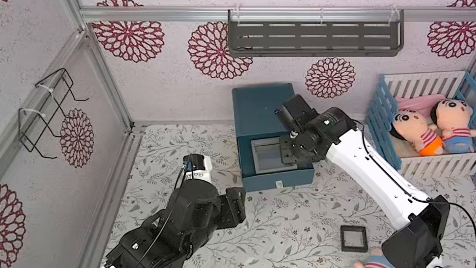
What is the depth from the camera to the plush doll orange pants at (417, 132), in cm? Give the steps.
Opposite edges: (392, 116), (442, 148)
Actual size: about 18.0 cm
Size in pixels = sqrt((442 - 392)^2 + (148 - 116)^2) = 59 px
Focal length: about 340 px
Depth = focal length * actual size / size in pixels = 340 * 18.0 / 59 = 103.7 cm
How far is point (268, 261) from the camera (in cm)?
91.4
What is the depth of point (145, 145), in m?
1.185
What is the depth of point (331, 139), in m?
0.580
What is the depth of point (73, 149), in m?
0.959
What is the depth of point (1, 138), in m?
0.694
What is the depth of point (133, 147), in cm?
120.0
